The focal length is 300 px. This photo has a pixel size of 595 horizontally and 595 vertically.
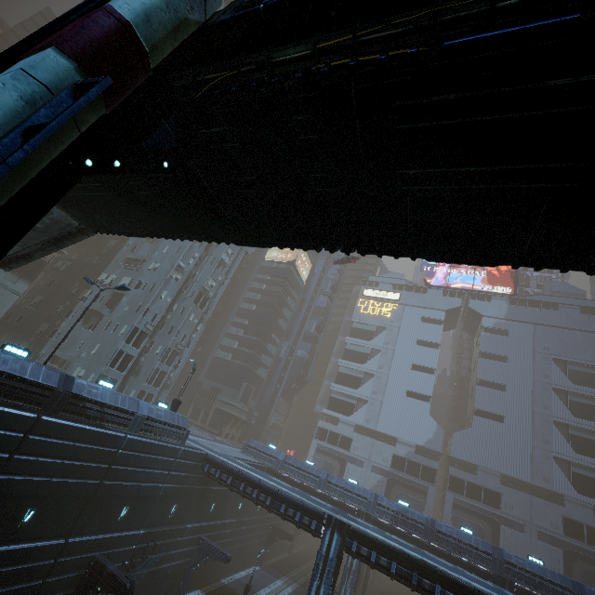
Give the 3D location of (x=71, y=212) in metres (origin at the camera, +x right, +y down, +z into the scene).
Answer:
(-9.59, -3.61, 12.61)

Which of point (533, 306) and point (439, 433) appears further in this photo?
point (533, 306)

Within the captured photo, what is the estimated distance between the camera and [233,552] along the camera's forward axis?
114ft

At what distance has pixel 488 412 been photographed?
5656 centimetres

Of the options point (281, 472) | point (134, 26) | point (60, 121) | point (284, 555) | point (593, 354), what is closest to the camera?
point (60, 121)

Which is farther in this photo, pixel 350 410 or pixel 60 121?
pixel 350 410

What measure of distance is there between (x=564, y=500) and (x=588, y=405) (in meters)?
16.9

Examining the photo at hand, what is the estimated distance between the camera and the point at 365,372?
68.2m

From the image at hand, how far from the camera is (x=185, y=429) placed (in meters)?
25.8

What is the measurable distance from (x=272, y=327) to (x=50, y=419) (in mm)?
49908

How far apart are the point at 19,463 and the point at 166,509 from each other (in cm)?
1367

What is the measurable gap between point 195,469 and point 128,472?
738cm

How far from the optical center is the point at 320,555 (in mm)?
21141

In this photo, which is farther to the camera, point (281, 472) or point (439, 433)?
point (439, 433)

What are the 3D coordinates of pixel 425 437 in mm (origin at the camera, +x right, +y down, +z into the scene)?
(24667, 26999, 57406)

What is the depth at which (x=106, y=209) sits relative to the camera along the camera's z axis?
11219 millimetres

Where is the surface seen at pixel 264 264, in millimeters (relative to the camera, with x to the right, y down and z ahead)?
(-8050, -8050, 72562)

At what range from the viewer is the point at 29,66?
3.36 m

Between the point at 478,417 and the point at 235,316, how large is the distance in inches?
2067

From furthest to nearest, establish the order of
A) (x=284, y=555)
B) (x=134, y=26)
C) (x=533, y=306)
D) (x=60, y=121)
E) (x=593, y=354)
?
(x=533, y=306) > (x=593, y=354) > (x=284, y=555) > (x=134, y=26) > (x=60, y=121)

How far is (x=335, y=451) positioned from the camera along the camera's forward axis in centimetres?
6097

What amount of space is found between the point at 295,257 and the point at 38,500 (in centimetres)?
6034

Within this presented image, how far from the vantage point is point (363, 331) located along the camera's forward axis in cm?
7394
